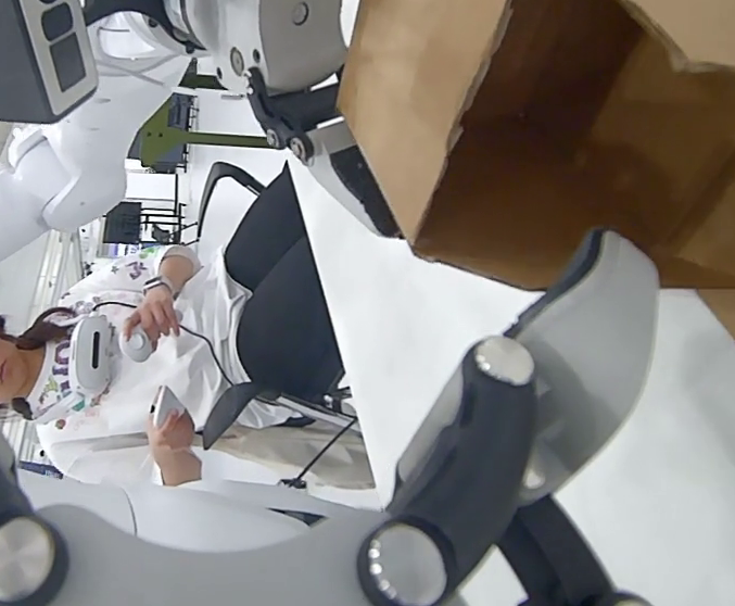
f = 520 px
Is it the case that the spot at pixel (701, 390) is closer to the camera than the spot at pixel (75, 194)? yes
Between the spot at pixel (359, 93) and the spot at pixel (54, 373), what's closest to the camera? the spot at pixel (359, 93)
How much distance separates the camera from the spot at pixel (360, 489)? about 41.9 inches
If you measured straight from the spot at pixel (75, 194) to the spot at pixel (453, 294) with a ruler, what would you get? about 15.3 inches
